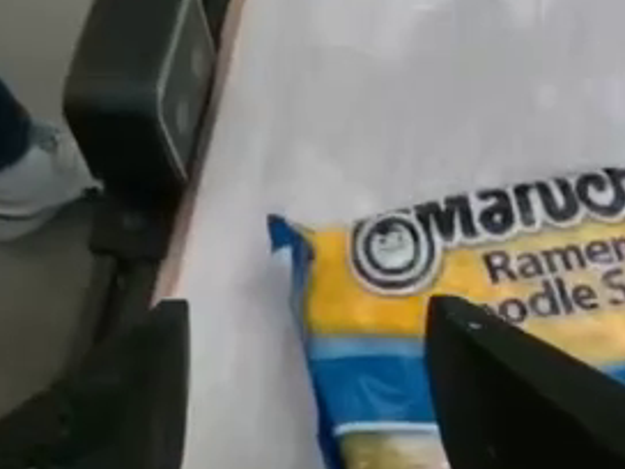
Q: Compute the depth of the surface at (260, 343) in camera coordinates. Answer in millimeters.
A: 197
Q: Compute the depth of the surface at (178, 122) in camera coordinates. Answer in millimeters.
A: 192
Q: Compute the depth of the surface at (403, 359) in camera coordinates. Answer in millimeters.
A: 164
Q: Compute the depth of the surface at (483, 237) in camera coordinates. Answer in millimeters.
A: 178
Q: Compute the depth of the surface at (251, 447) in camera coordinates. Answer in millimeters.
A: 187
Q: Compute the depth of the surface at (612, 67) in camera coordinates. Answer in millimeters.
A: 239
